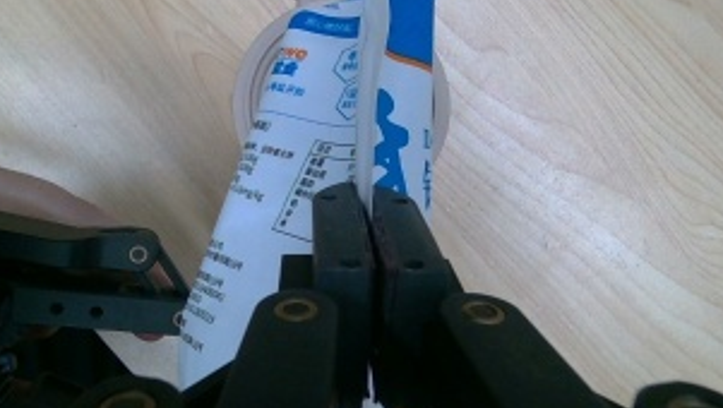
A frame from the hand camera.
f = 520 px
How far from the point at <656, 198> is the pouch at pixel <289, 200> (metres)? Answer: Somewhere around 0.244 metres.
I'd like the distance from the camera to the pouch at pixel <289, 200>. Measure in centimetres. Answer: Somewhere near 13.8 centimetres.
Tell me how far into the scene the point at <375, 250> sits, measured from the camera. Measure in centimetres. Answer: Somewhere near 9.0 centimetres.
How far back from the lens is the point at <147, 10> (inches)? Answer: It's 10.7 inches away.
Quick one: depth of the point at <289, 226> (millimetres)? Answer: Roughly 136 millimetres from the viewpoint.
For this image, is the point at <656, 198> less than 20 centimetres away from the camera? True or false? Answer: false
